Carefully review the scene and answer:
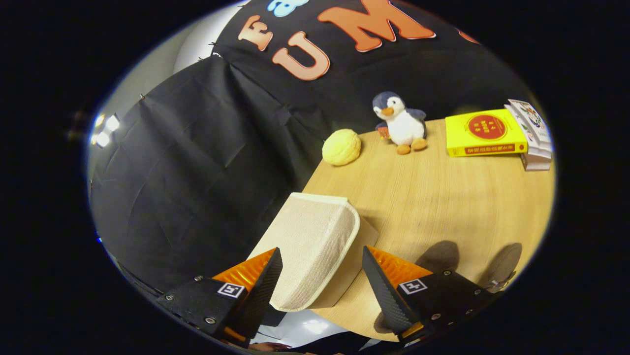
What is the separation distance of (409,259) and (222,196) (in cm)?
90.7

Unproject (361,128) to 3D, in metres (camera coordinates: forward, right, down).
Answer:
(0.889, 0.243, -0.379)

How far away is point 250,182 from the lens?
0.916 m

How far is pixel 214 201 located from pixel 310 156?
29.74 inches

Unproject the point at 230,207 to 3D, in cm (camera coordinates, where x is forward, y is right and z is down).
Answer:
(81.2, -51.4, 15.6)

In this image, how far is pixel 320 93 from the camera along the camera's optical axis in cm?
77.9

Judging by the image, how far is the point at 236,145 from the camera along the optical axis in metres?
0.856

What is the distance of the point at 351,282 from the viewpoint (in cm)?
30.0

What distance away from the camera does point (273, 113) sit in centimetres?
98.4

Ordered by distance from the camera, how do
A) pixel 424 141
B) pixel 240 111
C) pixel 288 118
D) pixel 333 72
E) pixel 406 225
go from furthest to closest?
pixel 288 118, pixel 240 111, pixel 333 72, pixel 424 141, pixel 406 225

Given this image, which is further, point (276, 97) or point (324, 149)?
point (276, 97)

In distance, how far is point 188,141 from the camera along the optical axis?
0.654 m

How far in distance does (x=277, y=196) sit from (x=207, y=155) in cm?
54.2

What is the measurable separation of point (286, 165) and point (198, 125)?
2.313 ft

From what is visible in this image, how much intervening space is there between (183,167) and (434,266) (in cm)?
109.1

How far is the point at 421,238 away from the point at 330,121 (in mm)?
943

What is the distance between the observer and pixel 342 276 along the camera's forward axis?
0.272 m

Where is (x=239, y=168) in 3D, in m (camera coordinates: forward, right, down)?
(0.871, -0.475, -0.106)

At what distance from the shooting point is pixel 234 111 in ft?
2.724

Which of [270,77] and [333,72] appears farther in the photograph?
[270,77]

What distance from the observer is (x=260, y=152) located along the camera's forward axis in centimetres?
96.7

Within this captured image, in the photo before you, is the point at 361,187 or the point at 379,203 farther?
the point at 361,187

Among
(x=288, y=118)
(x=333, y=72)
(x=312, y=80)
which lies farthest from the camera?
(x=288, y=118)
